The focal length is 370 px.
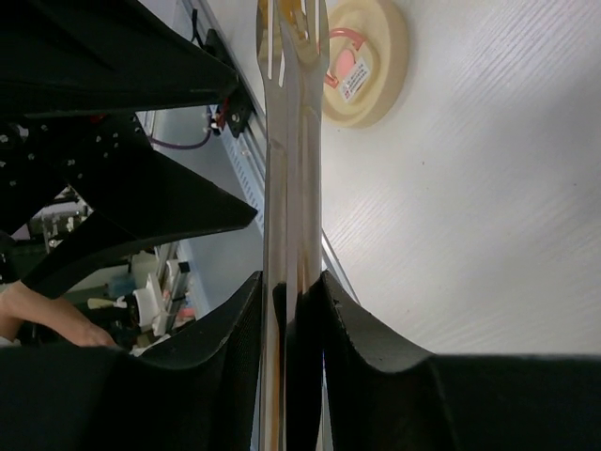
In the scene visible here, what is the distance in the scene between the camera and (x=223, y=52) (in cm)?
58.5

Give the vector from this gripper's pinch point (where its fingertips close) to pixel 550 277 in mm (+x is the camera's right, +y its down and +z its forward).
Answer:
(163, 11, 83)

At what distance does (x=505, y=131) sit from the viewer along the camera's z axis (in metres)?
0.24

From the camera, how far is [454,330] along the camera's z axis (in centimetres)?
29.8

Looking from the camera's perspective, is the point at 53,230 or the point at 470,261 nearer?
the point at 470,261

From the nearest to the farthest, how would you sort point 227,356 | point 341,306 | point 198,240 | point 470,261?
point 227,356, point 341,306, point 470,261, point 198,240

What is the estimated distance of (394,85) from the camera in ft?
1.01

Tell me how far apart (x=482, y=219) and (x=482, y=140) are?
0.185 feet

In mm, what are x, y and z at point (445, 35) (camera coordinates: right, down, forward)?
(108, -144, 272)

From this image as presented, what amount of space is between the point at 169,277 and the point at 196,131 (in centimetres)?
40.9

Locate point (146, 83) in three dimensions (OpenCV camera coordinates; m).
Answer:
(-0.048, -0.045, 0.113)

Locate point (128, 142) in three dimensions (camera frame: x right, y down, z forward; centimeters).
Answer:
(-9.5, -4.8, 20.2)

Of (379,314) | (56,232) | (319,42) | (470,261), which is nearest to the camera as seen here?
(319,42)

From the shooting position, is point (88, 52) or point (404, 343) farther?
point (88, 52)

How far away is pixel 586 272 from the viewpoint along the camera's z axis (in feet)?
0.71

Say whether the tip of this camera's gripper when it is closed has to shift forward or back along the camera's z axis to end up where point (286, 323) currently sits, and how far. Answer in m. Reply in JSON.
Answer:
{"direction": "back", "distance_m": 0.029}

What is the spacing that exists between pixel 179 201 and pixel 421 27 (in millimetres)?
233

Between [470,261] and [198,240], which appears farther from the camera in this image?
[198,240]

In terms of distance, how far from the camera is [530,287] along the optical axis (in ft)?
0.80

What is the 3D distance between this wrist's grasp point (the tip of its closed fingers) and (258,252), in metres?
0.43

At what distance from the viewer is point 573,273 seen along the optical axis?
0.22 m

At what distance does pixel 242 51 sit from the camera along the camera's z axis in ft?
1.80

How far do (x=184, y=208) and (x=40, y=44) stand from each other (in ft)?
0.33

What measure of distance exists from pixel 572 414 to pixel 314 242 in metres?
0.10

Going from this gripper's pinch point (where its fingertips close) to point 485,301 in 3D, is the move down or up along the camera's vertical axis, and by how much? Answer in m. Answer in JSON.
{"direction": "down", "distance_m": 0.034}

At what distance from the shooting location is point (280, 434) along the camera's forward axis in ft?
0.37

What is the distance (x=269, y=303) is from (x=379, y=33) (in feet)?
0.90
